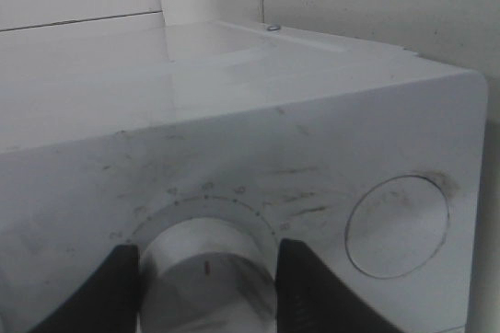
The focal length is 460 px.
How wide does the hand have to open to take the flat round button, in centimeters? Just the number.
3.5
